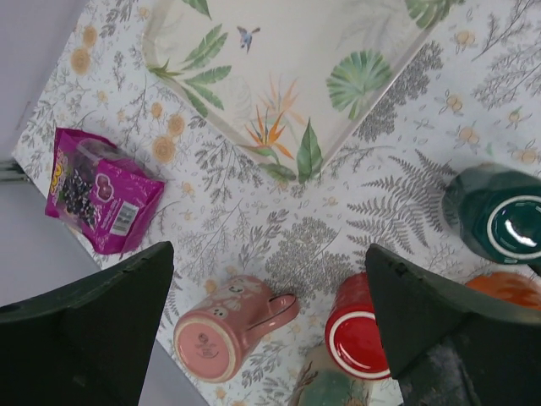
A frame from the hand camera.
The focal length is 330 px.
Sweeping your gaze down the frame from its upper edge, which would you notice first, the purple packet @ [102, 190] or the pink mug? The purple packet.
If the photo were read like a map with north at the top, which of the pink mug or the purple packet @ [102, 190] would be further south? The pink mug.
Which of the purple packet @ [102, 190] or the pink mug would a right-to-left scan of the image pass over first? The pink mug.
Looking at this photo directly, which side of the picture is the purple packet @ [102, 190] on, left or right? Left.
